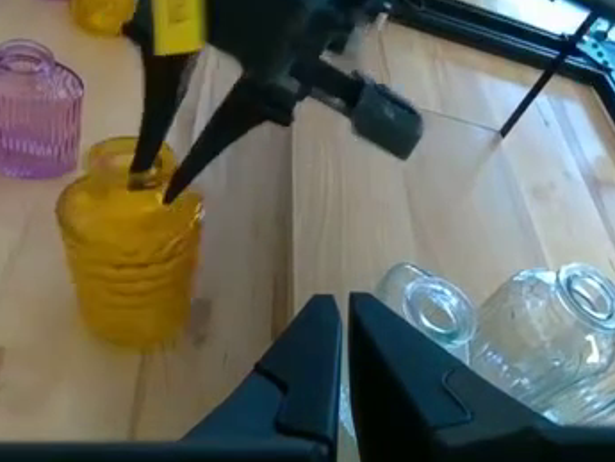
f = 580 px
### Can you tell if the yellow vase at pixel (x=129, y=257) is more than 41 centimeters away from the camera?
no

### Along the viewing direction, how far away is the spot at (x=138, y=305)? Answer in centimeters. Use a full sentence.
The z-distance from the camera to the spot at (x=138, y=305) is 29.4 centimeters.

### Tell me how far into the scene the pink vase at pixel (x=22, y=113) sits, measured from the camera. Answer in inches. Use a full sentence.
The distance between the lens and the pink vase at pixel (x=22, y=113) is 13.3 inches.

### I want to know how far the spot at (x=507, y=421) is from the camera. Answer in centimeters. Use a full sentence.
The estimated depth of the spot at (x=507, y=421) from the camera is 6.1 centimeters.

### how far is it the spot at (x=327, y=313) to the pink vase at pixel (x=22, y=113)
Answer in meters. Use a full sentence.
The straight-line distance between the spot at (x=327, y=313) and the pink vase at pixel (x=22, y=113) is 0.310 meters.

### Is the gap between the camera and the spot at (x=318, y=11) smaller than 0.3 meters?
yes

